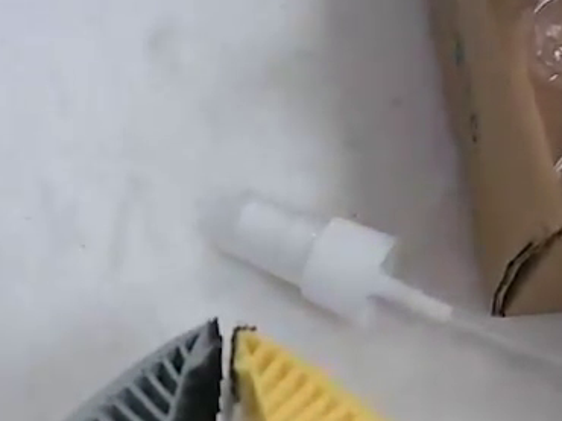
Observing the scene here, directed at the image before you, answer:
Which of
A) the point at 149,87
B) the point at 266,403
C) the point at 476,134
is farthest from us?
the point at 149,87

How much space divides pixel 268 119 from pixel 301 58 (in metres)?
0.02

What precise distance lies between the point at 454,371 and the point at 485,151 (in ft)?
0.17

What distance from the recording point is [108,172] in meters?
0.20

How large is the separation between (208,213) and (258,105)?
3.7 centimetres

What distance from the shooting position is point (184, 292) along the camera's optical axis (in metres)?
0.18

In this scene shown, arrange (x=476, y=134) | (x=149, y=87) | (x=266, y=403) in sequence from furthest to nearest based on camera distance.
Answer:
(x=149, y=87) > (x=476, y=134) > (x=266, y=403)

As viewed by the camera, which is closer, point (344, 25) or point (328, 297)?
point (328, 297)

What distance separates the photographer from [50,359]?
176 mm

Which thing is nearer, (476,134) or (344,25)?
(476,134)

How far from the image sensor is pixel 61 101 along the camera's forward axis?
21.3 cm

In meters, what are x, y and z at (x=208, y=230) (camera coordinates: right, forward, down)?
(-0.020, 0.187, 0.005)

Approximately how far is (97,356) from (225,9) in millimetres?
116

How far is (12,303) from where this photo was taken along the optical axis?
184 mm

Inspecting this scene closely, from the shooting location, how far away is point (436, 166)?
188 mm

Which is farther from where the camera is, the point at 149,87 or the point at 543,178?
the point at 149,87

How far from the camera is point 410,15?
0.21 metres

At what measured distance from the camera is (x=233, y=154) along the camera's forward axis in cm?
19.7

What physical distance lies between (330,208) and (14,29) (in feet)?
0.41

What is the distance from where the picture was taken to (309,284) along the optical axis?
0.575ft

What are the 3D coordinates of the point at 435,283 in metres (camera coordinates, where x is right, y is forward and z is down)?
(0.039, 0.173, 0.018)

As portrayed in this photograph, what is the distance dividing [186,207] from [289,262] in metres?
0.03

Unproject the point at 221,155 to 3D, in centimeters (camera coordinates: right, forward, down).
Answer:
(-1.7, 19.7, -1.6)
